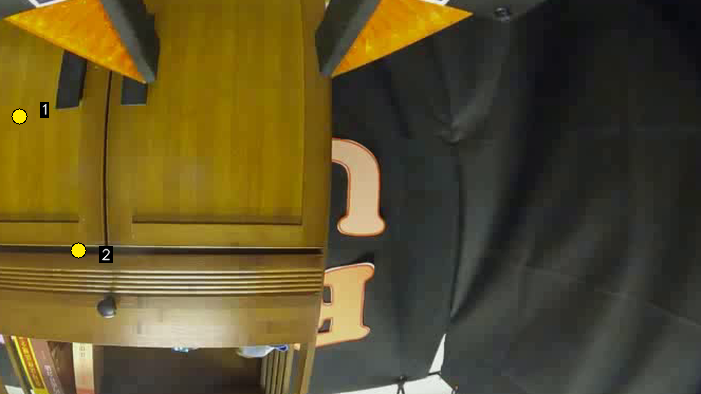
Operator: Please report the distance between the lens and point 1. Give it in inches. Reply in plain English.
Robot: It's 10.8 inches away.
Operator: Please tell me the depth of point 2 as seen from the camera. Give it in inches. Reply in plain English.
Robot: Estimated at 12.6 inches.
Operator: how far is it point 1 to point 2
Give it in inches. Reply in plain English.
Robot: ~9.2 inches
